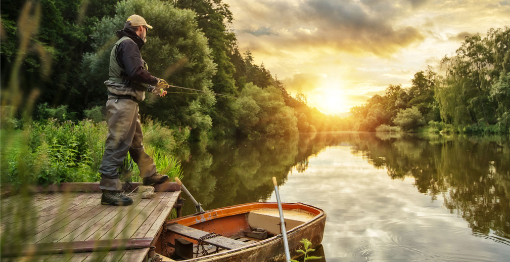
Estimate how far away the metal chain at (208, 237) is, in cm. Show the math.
Edge pixels: (196, 257), (221, 235)
Actual size ≈ 38.2 cm
Size in the image = sqrt((221 - 196)^2 + (257 - 235)^2) = 33 px
Focal length ≈ 380 px
Depth = focal length * actual size / size in the image = 380 * 38.2 / 33 = 439.9 cm
